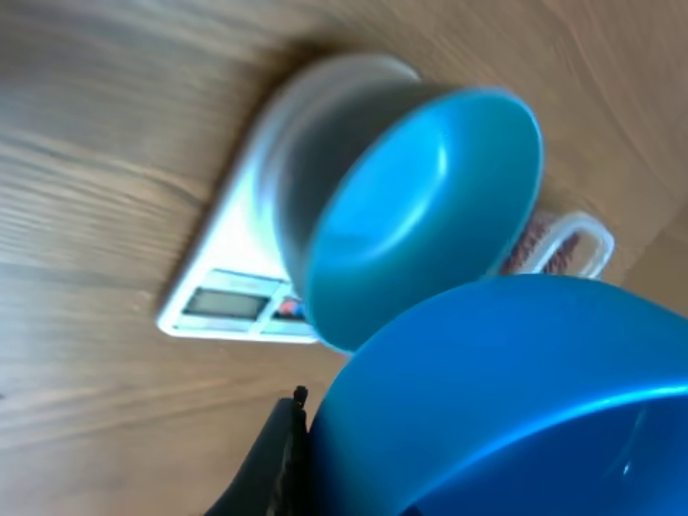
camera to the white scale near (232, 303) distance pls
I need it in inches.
12.6 inches.

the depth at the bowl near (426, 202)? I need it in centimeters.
33.3 centimeters.

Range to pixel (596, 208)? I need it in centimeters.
63.1 centimeters.

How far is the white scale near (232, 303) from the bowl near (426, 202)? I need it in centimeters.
15.3 centimeters.

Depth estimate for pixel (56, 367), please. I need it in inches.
11.3 inches.

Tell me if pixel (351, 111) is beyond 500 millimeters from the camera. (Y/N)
N.

